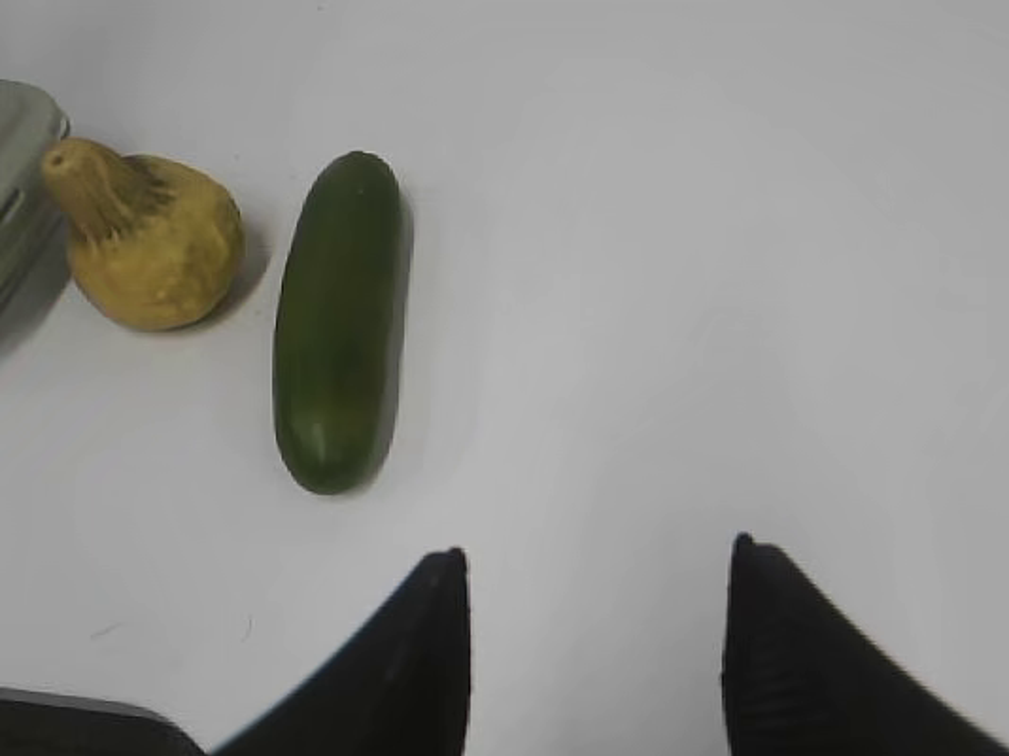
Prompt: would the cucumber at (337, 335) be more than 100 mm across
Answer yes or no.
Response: No

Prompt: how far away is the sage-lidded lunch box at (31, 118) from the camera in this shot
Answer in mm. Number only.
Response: 399

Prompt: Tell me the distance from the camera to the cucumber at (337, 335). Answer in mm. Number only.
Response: 368

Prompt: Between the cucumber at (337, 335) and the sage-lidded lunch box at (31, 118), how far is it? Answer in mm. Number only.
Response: 171

